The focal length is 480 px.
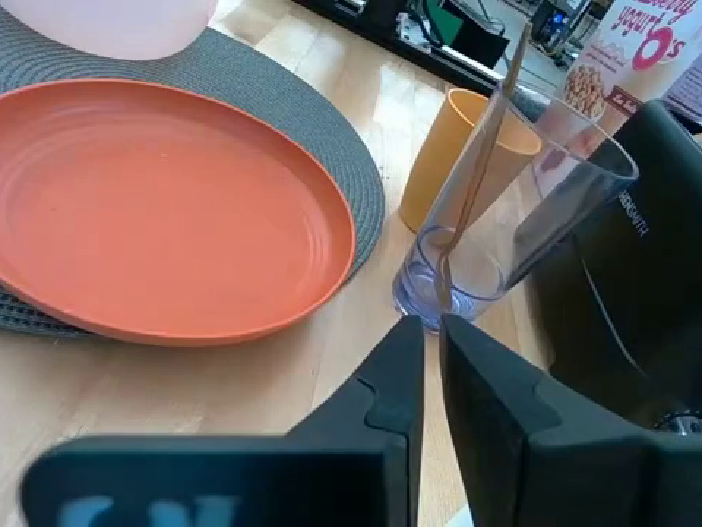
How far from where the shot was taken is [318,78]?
507 millimetres

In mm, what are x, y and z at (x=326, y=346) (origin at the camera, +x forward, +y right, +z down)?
(257, -13, 44)

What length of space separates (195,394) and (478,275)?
15.7 cm

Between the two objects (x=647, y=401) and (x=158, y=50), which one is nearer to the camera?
(x=647, y=401)

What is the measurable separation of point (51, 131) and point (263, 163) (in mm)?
120

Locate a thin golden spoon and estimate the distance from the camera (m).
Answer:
(471, 193), 0.241 m

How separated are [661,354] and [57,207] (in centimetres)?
33.1

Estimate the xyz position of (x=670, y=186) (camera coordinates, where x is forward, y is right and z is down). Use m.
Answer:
(0.293, 0.207, -0.050)

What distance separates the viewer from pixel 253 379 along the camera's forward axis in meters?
0.225

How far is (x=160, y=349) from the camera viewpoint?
0.217 m

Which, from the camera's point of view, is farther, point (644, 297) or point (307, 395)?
point (644, 297)

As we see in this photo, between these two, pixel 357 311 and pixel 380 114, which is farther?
pixel 380 114

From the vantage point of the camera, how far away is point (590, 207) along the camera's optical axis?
8.63 inches

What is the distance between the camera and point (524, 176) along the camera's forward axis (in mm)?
218

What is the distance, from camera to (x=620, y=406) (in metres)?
0.279

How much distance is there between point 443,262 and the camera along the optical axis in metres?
0.270

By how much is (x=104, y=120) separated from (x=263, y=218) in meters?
0.110

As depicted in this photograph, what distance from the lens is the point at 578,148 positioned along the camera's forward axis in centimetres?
26.3
